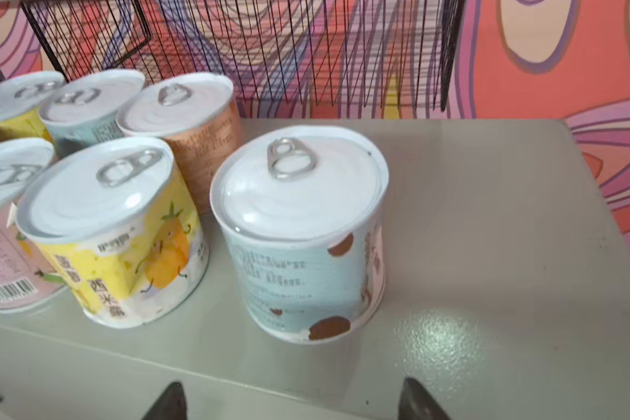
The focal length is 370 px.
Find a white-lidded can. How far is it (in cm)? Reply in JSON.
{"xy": [105, 213], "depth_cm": 16.4}
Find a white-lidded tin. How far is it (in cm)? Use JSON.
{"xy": [298, 190], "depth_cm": 15.1}
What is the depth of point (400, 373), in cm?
15.2
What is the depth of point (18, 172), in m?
0.20
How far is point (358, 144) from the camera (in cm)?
16.8
